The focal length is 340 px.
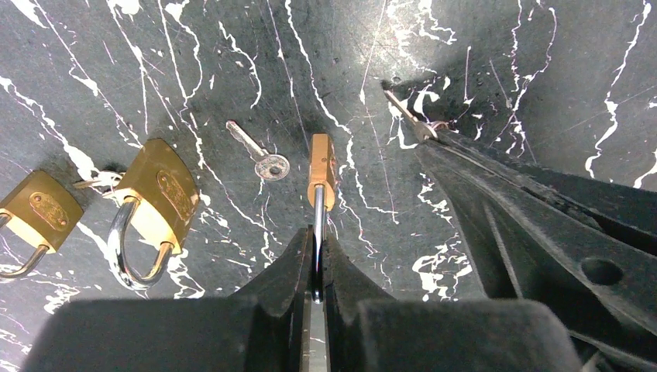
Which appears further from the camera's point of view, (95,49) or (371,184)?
(371,184)

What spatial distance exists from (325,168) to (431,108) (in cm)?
6.3

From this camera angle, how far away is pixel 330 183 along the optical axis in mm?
146

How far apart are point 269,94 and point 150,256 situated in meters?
0.160

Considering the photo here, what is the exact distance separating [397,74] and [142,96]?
0.121 meters

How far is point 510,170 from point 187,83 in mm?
142

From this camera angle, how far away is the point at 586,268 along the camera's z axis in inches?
3.84

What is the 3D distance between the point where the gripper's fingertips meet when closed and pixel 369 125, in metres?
0.060

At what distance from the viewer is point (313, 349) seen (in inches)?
3.34

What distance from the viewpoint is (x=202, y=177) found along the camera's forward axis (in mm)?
192

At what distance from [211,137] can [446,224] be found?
157 millimetres

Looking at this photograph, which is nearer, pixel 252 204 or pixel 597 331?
pixel 597 331

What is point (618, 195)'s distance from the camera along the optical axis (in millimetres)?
105

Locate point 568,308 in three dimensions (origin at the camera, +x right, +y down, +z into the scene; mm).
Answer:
(86, 42, 115)

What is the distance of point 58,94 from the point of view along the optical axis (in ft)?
0.517

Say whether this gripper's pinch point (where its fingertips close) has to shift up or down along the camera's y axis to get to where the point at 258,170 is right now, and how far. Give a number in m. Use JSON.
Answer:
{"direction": "up", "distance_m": 0.028}

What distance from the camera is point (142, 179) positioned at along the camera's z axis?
0.154 m

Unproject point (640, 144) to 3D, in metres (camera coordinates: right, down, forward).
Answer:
(0.173, -0.024, 0.181)

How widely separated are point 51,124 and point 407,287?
25.9cm

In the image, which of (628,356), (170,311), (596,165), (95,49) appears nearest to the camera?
(170,311)

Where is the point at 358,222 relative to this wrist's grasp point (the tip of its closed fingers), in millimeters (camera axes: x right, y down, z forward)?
(26, 4, 71)

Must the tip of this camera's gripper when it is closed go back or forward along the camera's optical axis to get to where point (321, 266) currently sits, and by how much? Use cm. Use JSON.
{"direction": "back", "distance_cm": 4.9}

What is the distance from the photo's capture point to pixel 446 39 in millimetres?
143

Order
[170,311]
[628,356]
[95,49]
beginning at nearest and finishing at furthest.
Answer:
[170,311] < [628,356] < [95,49]

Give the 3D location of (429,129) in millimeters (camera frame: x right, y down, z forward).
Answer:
(47, -27, 147)

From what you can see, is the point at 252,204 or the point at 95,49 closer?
the point at 95,49

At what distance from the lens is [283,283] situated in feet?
0.263
